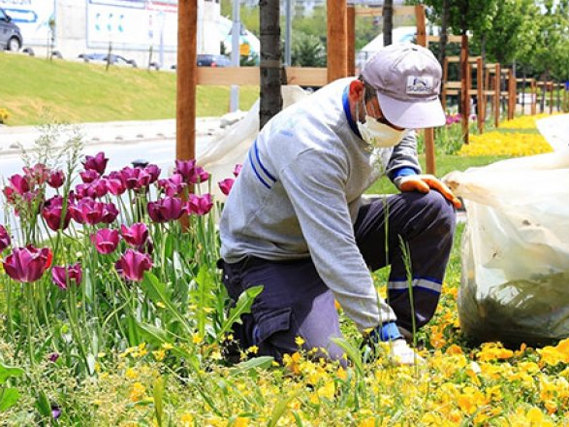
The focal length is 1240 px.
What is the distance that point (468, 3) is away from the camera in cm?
1976

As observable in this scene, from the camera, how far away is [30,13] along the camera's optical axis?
180 feet

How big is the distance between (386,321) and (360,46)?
75699 mm

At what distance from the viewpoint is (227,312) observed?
4341 millimetres

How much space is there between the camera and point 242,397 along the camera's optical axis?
2.81 meters

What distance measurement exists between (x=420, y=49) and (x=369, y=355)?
989 mm

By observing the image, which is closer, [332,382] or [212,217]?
[332,382]

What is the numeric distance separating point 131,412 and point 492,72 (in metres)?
30.1

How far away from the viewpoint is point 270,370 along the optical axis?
13.2 ft

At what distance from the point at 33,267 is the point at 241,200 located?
1663 millimetres

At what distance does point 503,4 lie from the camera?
27053 mm

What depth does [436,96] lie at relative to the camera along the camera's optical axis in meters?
3.94

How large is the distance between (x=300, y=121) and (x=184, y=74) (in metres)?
2.76

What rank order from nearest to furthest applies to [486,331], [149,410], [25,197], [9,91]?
[149,410] < [25,197] < [486,331] < [9,91]

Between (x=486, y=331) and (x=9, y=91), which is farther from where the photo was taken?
(x=9, y=91)

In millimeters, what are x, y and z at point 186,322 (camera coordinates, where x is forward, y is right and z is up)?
(3900, -309, -344)

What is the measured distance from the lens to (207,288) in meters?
3.79

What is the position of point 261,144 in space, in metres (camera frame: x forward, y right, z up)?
(4.33, -0.08, 0.24)

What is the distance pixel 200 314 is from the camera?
140 inches

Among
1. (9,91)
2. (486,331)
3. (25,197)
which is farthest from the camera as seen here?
(9,91)

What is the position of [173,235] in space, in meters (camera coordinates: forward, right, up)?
(4.67, -0.42, -0.08)

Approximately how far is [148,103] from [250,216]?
1476 inches

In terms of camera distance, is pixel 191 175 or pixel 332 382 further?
pixel 191 175
